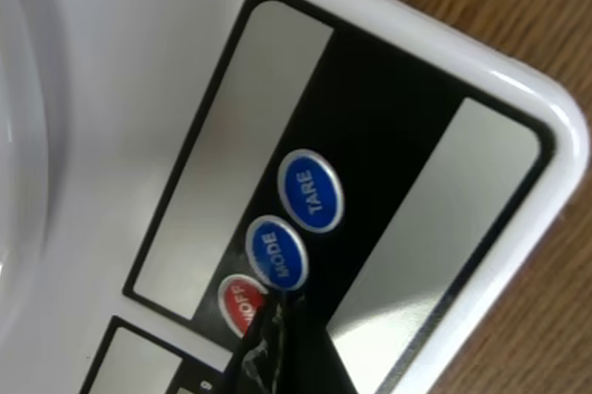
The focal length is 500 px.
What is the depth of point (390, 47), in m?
0.08
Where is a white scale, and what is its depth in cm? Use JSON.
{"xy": [139, 54], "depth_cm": 9.0}
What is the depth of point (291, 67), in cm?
8.4
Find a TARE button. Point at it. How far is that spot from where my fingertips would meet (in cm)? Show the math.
Where the fingertips would meet: at (292, 326), depth ≈ 9.5 cm
TARE button: at (308, 186), depth ≈ 8.9 cm
Forward = object depth - fingertip depth = 8.9 - 9.5 = -0.6 cm
Right of the fingertips ≈ 0.3 cm
Down from the fingertips ≈ -2.7 cm
Straight-line distance = √(forward² + right² + down²) = √((-0.6)² + 0.3² + (-2.7)²) = 2.8 cm
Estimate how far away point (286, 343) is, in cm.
7.5
